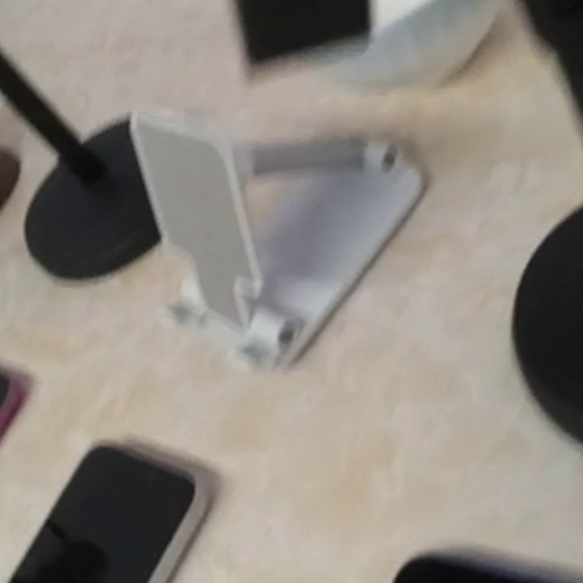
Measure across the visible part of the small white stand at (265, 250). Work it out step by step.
True size: about 8.8 cm
Endpoints: (251, 362), (279, 145)
Size in the image = sqrt((279 - 251)^2 + (362 - 145)^2) = 219 px
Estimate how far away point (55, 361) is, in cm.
44.7
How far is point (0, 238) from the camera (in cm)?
55.0
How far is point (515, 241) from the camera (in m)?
0.35
